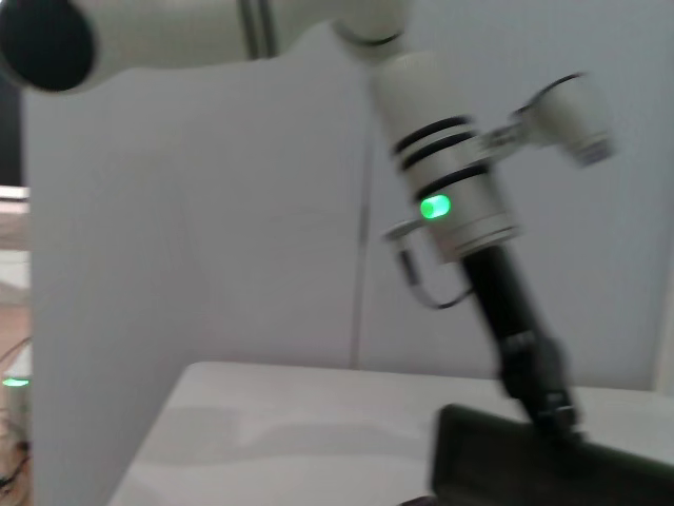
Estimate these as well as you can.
what is distance of pixel (362,240) to the camera
Measure in cm. Digits only. -> 68.1
Find which of pixel (504,319) and pixel (429,415) lies farther from the camera. -> pixel (429,415)
I want to know how far pixel (193,382) is from the camera. Measure in cm. Digits only. -> 62.1
How far apart, point to point, are pixel (587,28) and pixel (299,348), in cm? Digits only. -> 45.2
